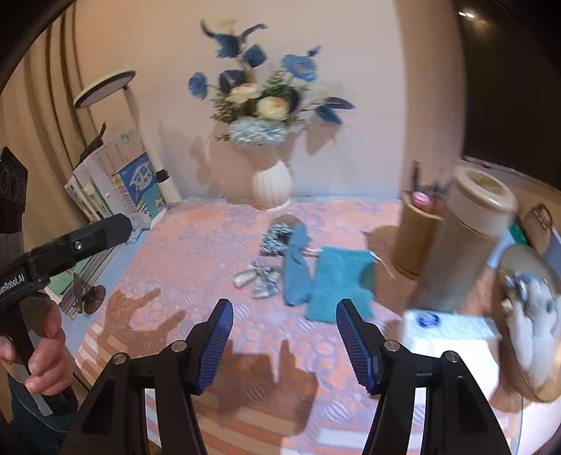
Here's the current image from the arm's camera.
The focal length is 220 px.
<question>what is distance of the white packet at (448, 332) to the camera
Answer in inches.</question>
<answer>6.5 inches or so.</answer>
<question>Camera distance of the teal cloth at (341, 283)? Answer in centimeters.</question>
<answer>Maybe 30.2 centimeters.</answer>
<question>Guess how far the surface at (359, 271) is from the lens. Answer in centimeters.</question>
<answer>The depth is 31.2 centimeters.</answer>
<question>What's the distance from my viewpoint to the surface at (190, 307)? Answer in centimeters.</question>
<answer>Its depth is about 32.7 centimeters.</answer>
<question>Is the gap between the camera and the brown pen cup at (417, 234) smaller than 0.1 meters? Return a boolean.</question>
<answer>false</answer>
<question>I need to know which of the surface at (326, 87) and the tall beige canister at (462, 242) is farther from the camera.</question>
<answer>The surface at (326, 87) is the farther one.</answer>
